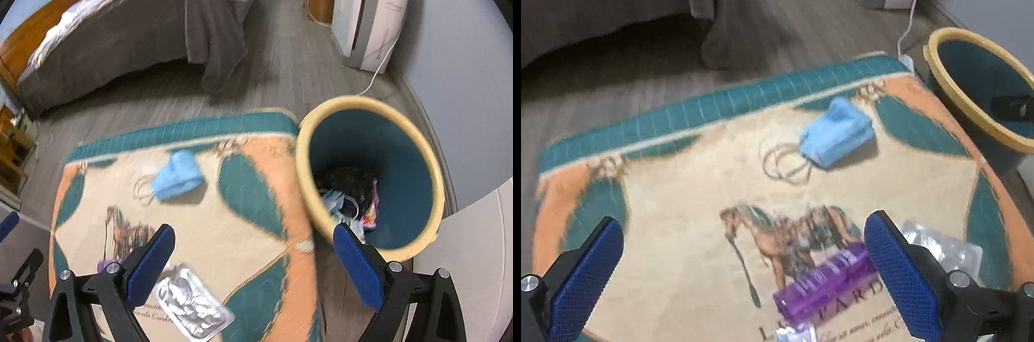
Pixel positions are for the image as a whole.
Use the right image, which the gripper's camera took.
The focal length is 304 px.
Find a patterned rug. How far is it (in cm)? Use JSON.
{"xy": [696, 192], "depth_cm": 29.0}
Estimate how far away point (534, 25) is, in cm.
64.1
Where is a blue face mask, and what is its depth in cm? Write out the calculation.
Position in the image: (836, 131)
Opposite edges: (816, 118), (853, 152)
Size in the image = √((853 − 816)² + (152 − 118)²) = 50 px
Physical size ≈ 5.3 cm
Distance = focal length × physical size ÷ size in the image = 304 × 5.3 ÷ 50 = 32.2 cm
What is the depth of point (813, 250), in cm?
24.8
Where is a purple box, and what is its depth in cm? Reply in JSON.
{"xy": [826, 283], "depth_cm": 20.1}
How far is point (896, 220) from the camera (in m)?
0.255
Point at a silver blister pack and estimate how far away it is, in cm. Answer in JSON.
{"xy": [944, 247], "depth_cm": 21.2}
